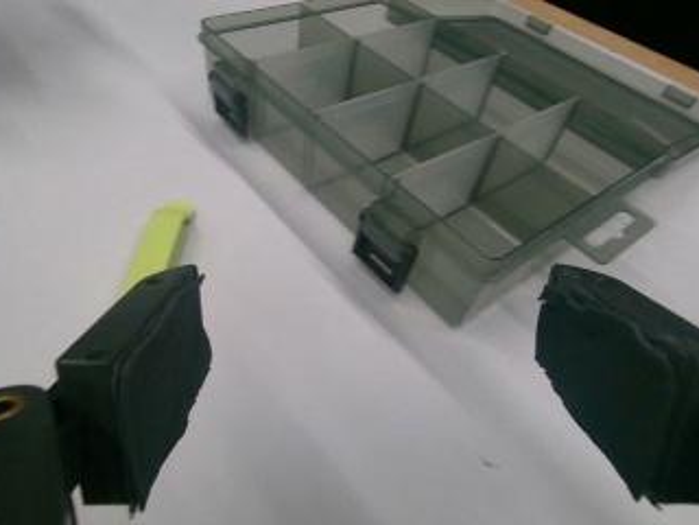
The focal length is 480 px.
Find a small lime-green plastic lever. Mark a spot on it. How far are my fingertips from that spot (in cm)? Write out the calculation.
Where the fingertips would meet: pixel (366, 299), depth ≈ 11.2 cm
Small lime-green plastic lever: pixel (164, 232), depth ≈ 18.5 cm
Forward = object depth - fingertip depth = 18.5 - 11.2 = 7.3 cm
Right of the fingertips ≈ -7.3 cm
Down from the fingertips ≈ -2.0 cm
Straight-line distance = √(forward² + right² + down²) = √(7.3² + (-7.3)² + (-2.0)²) = 10.5 cm
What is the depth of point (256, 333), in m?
0.174
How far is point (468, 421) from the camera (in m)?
0.160
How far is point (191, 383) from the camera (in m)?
0.087
